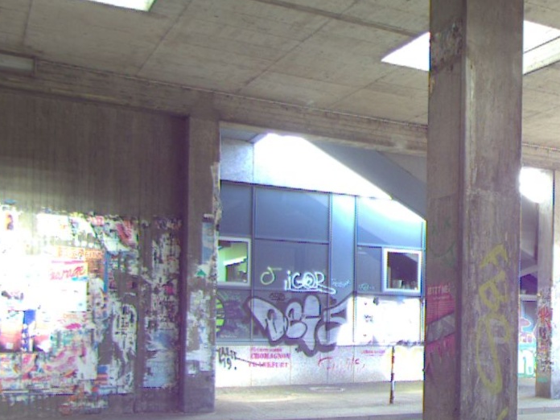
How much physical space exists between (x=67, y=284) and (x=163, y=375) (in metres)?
1.88

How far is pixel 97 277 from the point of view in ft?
41.5

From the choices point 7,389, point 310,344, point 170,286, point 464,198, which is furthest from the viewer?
point 310,344

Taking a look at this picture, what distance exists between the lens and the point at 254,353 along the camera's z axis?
16.8 meters

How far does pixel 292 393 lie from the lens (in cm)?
1460

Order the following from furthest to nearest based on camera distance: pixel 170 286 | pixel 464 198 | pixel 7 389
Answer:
pixel 170 286, pixel 7 389, pixel 464 198

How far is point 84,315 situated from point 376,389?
5.85m

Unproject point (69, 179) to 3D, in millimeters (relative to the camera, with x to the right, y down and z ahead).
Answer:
(-2956, -383, 12686)

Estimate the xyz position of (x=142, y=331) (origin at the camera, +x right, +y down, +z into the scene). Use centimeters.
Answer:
(-204, 180, 1270)

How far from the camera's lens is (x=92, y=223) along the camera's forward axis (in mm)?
12690

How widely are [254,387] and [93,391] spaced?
4363mm

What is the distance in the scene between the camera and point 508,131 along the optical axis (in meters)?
5.29

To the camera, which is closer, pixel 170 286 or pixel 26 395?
pixel 26 395

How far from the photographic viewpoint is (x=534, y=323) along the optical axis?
50.4 ft

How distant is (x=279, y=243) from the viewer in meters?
17.2

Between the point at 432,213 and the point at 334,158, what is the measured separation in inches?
432

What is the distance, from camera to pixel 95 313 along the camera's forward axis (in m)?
12.6

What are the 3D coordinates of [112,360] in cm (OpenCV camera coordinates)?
(-245, 220, 1256)

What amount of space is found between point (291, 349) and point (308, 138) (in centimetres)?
432

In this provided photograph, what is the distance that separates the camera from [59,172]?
12618 millimetres

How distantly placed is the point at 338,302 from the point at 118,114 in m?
6.67

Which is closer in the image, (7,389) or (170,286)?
(7,389)
